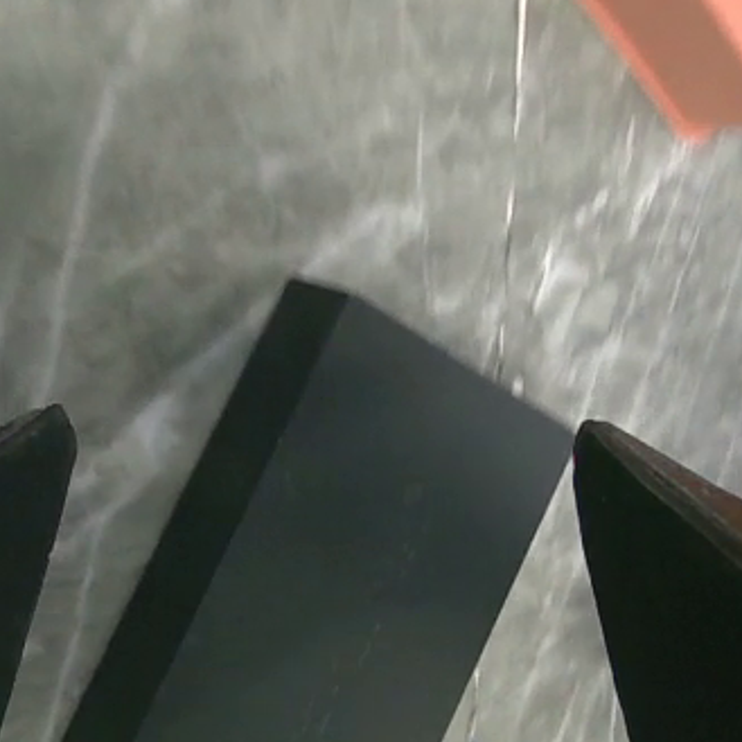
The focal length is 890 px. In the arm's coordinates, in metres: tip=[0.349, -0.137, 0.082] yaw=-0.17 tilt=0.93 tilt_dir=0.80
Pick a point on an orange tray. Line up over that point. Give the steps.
Orange tray: at (720, 3)
Spot straight below the gripper: (156, 370)
Error right in the picture ≈ 0.145 m
Error up in the picture ≈ 0.092 m
Picture right, in the arm's axes = (cos(yaw), sin(yaw)) = (cos(-0.17), sin(-0.17)) = (0.986, -0.169)
Picture up, in the arm's axes = (-sin(yaw), cos(yaw)) = (0.169, 0.986)
Move = error right × picture right + error up × picture up = 0.145 × (0.986, -0.169) + 0.092 × (0.169, 0.986) = (0.159, 0.066) m
New position = tip + move = (0.349, -0.137) + (0.159, 0.066) = (0.508, -0.071) m
Length of the move = √(0.159² + 0.066²) = 0.172 m
Lined up to begin with (within 0.02 m)? 0.172 ≥ 0.02, so no
